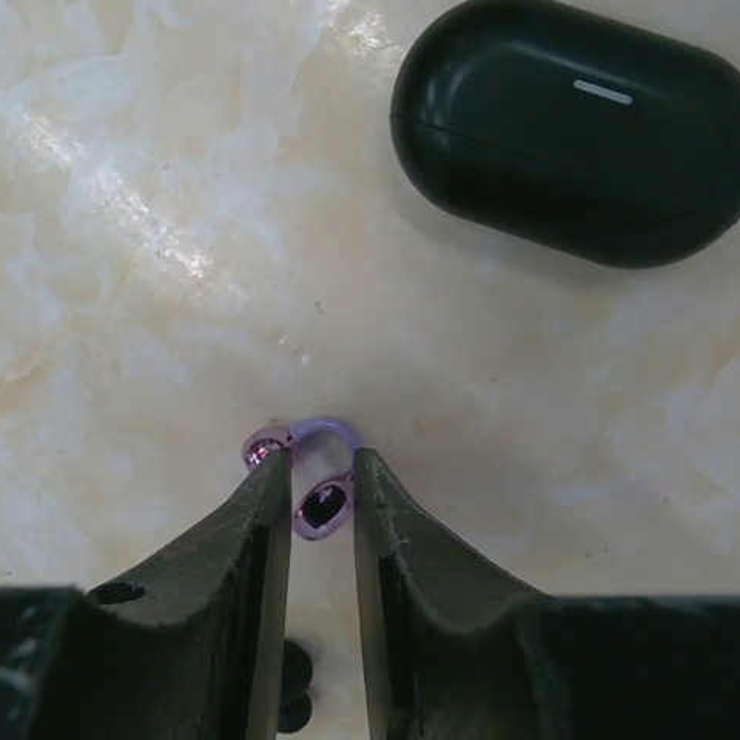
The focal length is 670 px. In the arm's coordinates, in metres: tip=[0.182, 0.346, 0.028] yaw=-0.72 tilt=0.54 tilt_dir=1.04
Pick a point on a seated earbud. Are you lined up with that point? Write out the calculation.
Seated earbud: at (322, 512)
Going straight down, the gripper lands at: (329, 439)
Offset right in the image: about -0.001 m
Offset up in the image: about -0.018 m
Image right, in the arm's axes = (cos(yaw), sin(yaw)) = (cos(-0.72), sin(-0.72)) = (0.752, -0.659)
Image up, in the arm's axes = (-sin(yaw), cos(yaw)) = (0.659, 0.752)
Move = offset right * image right + offset up * image up = -0.001 * (0.752, -0.659) + (-0.018) * (0.659, 0.752) = (-0.013, -0.013) m
Target = tip + move = (0.182, 0.346) + (-0.013, -0.013) = (0.169, 0.333) m
Distance to move = sqrt((-0.013)^2 + (-0.013)^2) = 0.018 m
Lined up (within 0.02 m)? 0.018 < 0.02, so yes
